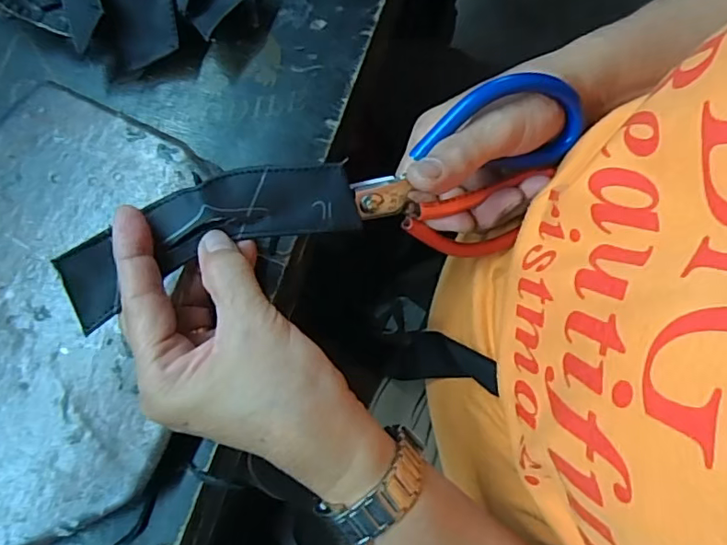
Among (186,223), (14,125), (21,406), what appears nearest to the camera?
(186,223)

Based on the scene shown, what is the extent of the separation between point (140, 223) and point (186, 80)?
0.14 metres

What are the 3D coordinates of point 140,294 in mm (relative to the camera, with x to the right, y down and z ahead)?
(-95, 9, 226)

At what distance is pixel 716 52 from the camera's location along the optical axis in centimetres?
20.8

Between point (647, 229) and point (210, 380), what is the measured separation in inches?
7.31

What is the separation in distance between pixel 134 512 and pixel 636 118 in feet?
1.01

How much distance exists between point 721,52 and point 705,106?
2.8cm

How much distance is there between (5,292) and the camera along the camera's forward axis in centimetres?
28.3

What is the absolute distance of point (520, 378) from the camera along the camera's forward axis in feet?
0.83

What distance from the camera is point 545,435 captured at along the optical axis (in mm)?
222

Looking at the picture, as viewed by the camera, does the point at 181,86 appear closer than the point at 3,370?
No

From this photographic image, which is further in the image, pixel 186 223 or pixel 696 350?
pixel 186 223

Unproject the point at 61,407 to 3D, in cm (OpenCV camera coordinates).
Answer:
(-15.5, 6.9, 27.1)

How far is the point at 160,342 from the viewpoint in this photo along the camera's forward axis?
22.2cm

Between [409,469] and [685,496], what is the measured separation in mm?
107

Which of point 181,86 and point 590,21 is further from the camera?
point 590,21

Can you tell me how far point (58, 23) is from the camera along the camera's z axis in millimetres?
315

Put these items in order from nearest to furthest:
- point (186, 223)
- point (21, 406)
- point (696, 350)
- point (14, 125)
point (696, 350), point (186, 223), point (21, 406), point (14, 125)

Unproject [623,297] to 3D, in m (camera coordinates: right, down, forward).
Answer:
(0.098, 0.010, 0.200)

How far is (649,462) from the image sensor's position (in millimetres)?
169

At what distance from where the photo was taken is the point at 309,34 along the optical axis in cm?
34.0

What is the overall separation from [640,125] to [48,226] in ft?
0.98

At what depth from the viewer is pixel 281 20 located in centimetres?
34.0
